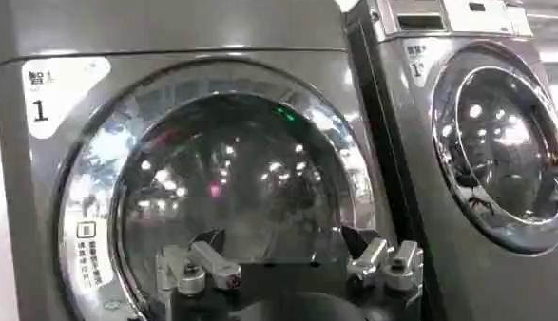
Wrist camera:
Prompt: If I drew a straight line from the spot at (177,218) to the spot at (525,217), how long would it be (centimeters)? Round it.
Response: 90 centimeters

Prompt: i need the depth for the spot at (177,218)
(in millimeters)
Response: 530 millimeters

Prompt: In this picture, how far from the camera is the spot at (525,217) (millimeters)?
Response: 849 millimeters

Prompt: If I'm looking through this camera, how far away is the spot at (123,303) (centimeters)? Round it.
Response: 45 centimeters

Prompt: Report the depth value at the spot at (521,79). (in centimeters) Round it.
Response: 94 centimeters

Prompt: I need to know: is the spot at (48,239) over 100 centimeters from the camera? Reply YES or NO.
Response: NO

